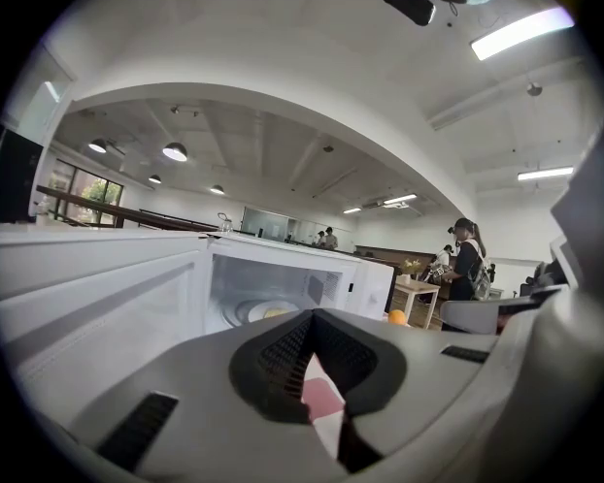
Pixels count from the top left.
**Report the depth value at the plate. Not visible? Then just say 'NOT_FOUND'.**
0.4 meters from the camera.

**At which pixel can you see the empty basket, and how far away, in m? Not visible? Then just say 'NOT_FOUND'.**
NOT_FOUND

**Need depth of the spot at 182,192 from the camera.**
It's about 4.0 meters away.

